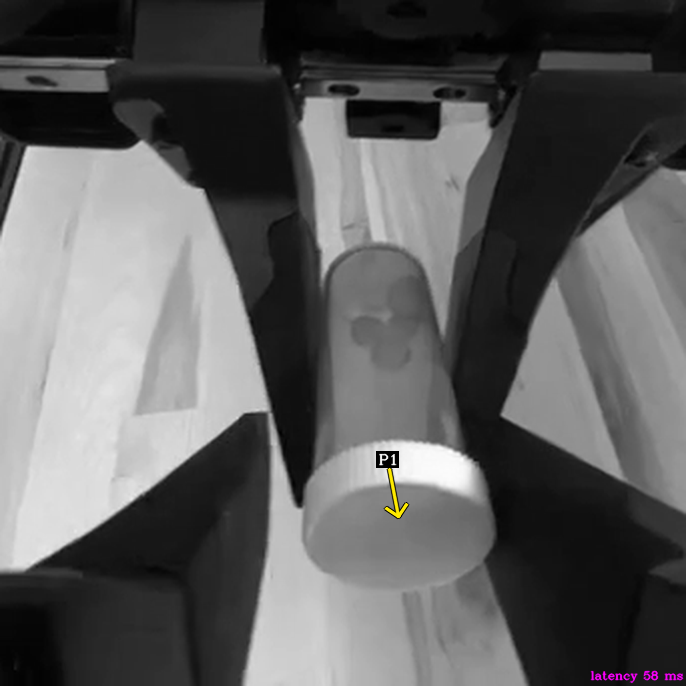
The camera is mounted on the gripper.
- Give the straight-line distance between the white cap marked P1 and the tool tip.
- about 23 mm
